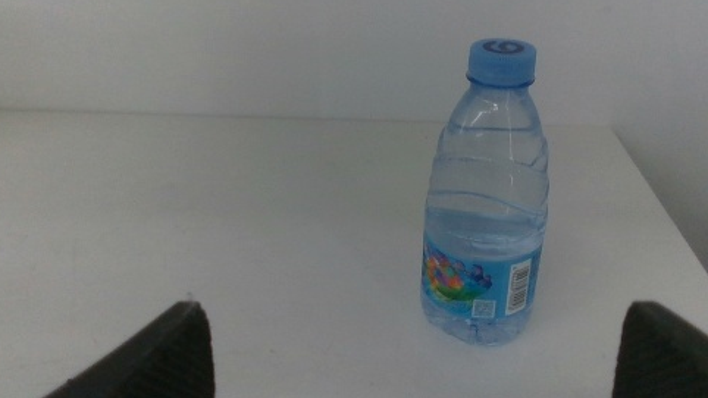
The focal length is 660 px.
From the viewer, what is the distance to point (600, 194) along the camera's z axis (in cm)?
53.7

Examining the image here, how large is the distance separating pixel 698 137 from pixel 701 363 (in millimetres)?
628

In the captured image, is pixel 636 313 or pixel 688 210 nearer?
pixel 636 313

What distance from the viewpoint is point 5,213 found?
488mm

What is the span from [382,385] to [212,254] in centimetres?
15.9

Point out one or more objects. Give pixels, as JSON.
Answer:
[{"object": "water bottle", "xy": [486, 197]}]

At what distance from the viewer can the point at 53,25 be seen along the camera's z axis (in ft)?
2.028

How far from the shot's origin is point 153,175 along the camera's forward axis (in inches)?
21.50

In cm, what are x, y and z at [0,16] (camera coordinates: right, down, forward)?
(-32.1, -16.6, 61.6)

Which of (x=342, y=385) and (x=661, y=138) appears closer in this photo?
(x=342, y=385)

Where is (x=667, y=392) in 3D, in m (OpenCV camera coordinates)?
(0.047, 0.029, 0.099)

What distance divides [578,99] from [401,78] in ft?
0.561

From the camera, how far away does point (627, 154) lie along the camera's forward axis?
603 millimetres

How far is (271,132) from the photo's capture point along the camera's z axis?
0.622 metres

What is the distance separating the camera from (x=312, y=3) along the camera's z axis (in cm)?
59.4

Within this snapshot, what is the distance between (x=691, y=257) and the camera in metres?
0.462

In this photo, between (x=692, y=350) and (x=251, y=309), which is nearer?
(x=692, y=350)

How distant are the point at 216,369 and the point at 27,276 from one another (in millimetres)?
151
